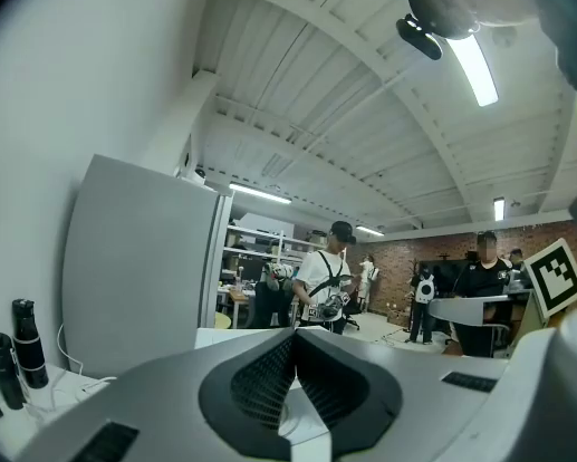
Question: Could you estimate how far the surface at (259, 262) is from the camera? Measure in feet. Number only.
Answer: 9.5

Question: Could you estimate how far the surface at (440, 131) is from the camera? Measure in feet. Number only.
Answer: 4.6

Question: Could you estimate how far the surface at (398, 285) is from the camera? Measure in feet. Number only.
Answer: 13.9

